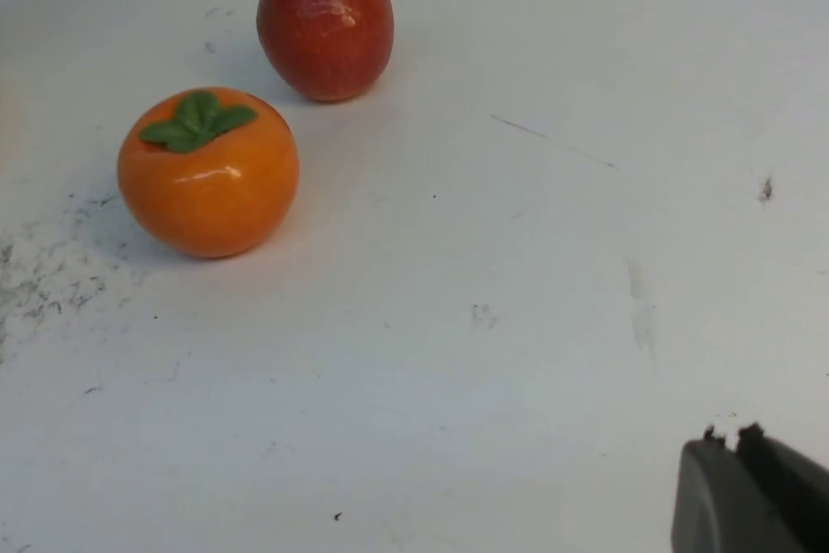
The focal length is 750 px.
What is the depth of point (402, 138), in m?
0.432
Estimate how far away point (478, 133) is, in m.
0.428
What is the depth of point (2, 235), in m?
0.403
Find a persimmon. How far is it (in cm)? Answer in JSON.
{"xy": [208, 160], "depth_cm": 32.9}
